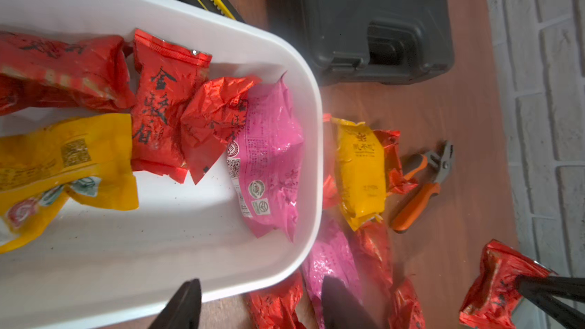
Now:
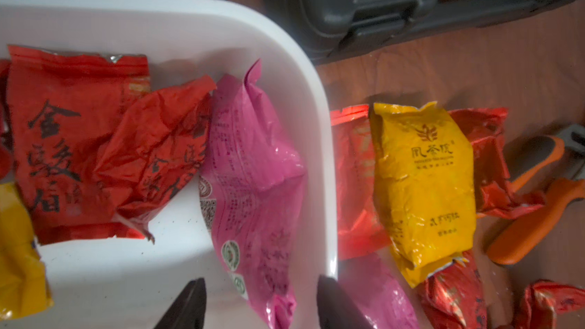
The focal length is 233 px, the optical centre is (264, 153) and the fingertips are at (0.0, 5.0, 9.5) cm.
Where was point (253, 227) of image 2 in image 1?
[272, 171]
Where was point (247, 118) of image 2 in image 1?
[279, 100]
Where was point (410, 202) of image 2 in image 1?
[353, 175]
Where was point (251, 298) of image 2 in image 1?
[272, 211]
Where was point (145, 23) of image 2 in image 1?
[225, 35]
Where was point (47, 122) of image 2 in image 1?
[160, 80]
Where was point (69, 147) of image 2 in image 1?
[168, 100]
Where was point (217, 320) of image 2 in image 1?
[229, 251]
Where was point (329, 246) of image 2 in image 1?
[318, 181]
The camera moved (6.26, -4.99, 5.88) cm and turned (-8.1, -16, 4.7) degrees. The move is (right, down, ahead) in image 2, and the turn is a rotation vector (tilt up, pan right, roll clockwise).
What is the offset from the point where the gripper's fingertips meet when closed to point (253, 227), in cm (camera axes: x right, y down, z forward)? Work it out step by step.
Same point in image 1: (272, 171)
Lens distortion: small
Without the rotation = (272, 171) rotated by (8.1, 16, -4.7) degrees = (340, 134)
Parallax in y = 134 − 227 = -93 px
Pixels from centre = 134 − 153 = -19 px
Depth = (focal length × move down − pixels from centre × move ahead) ÷ parallax = (233 × (-4.99) − (-19) × 5.88) ÷ (-93) = (-1162.67 − (-111.72)) ÷ (-93) = -1050.95 ÷ (-93) = 11.3 cm
Right of the camera ≈ -0.5 cm
Down from the camera ≈ 3.4 cm
Offset = (right, down, depth) − fingertips = (-0.5, 3.4, 11.3) − (0.0, 5.0, 9.5) = (-0.5, -1.6, 1.8) cm
If I closed now, would that point be between the fingertips? no
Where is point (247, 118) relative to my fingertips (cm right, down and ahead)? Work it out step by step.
Same point in image 1: (279, 100)
Lens distortion: small
Without the rotation = (279, 100) rotated by (8.1, 16, -4.7) degrees = (343, 55)
Parallax in x = 343 − 247 = 96 px
Pixels from centre = 343 − 264 = 79 px
Depth = (focal length × move right − pixels from centre × move ahead) ÷ parallax = (233 × 6.26 − 79 × 5.88) ÷ 96 = (1458.58 − 464.52) ÷ 96 = 994.06 ÷ 96 = 10.4 cm
Right of the camera = (x − centre x) × depth ÷ focal length = (247 − 264) × 10.4 ÷ 233 = -0.8 cm
Down from the camera = (y − centre y) × depth ÷ focal length = (118 − 153) × 10.4 ÷ 233 = -1.6 cm
Offset = (right, down, depth) − fingertips = (-0.8, -1.6, 10.4) − (0.0, 5.0, 9.5) = (-0.8, -6.6, 0.9) cm
If I closed now, would that point be between the fingertips? no
